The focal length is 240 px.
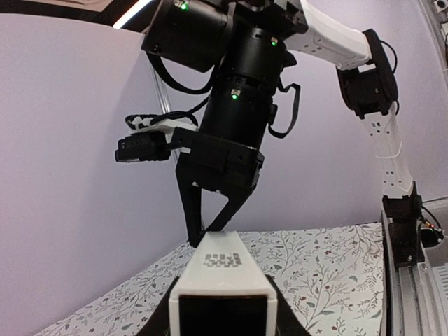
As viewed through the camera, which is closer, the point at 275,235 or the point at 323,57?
the point at 323,57

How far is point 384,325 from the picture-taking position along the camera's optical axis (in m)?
0.26

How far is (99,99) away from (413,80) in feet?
3.29

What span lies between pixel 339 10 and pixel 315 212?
0.66 meters

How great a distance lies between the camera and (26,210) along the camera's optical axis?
1.592 feet

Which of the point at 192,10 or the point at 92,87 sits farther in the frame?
the point at 92,87

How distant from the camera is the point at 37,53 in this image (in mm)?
546

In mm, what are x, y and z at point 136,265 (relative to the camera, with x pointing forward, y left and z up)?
(736, 292, -344)

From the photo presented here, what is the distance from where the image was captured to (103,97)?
2.466 ft

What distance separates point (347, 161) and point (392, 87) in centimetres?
39.2

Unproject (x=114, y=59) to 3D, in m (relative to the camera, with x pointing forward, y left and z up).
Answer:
(0.809, 0.417, 0.411)

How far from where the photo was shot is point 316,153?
714mm

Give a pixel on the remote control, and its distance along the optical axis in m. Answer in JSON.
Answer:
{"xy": [222, 268], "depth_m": 0.080}

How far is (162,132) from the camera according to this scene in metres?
0.21

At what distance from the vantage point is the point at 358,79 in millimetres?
335

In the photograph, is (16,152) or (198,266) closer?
(198,266)

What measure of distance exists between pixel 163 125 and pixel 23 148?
1.926 feet

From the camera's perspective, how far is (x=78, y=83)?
67.4 cm
